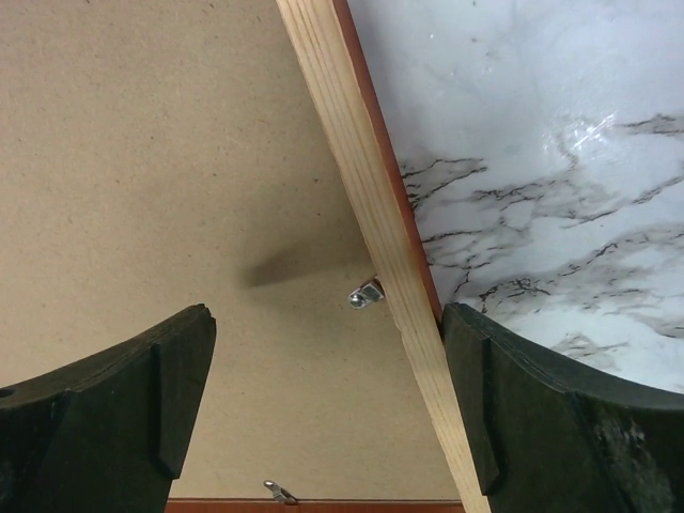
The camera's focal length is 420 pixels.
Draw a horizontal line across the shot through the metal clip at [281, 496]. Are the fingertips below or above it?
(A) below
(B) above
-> (B)
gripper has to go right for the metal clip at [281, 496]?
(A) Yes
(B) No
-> (B)
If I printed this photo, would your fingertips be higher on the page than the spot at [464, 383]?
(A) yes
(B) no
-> (A)
